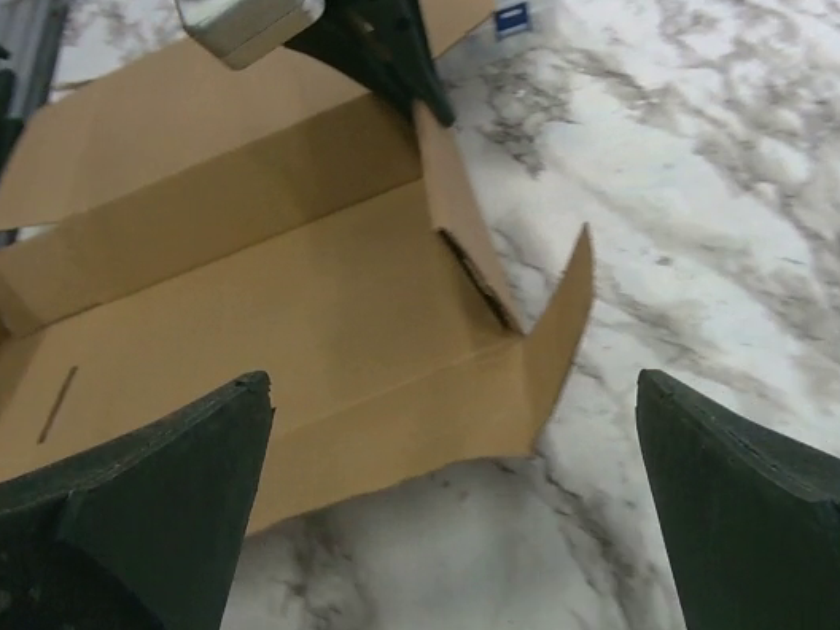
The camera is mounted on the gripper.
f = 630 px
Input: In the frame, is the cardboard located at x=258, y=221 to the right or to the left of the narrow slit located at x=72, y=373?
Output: right
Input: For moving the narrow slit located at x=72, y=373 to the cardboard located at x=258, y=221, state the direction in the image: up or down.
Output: up
